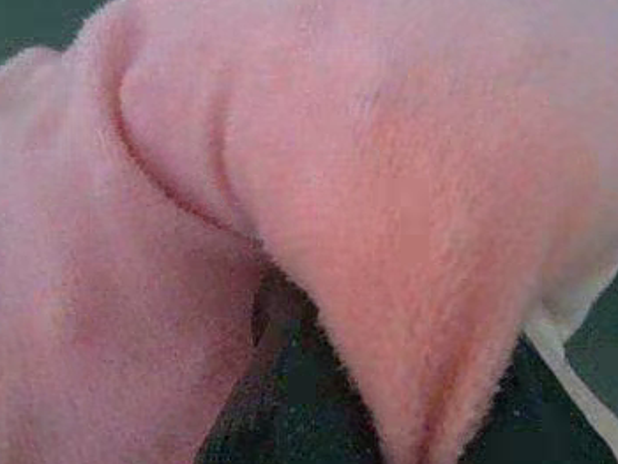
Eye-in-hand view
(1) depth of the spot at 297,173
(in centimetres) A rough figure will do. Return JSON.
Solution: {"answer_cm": 7}
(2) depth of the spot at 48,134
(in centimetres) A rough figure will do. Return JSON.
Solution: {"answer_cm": 11}
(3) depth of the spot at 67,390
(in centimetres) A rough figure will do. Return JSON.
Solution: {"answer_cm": 9}
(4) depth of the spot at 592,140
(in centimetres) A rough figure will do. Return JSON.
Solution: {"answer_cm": 7}
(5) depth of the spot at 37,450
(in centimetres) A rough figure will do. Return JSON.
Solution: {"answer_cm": 9}
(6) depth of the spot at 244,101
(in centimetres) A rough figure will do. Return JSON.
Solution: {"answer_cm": 8}
